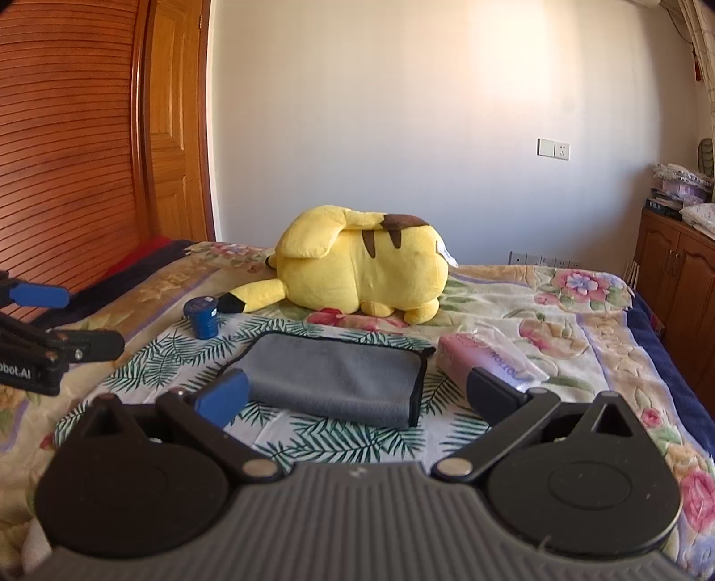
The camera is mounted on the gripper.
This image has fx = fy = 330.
| depth of the spot at (x=224, y=404) | 4 inches |
| estimated depth of the spot at (x=503, y=257) | 63 inches |
| camera depth of the spot at (x=566, y=391) | 18 inches |
| farther target (the spot at (x=334, y=387), the spot at (x=549, y=404)) | the spot at (x=334, y=387) |
| distance camera to the spot at (x=234, y=194) | 73 inches |
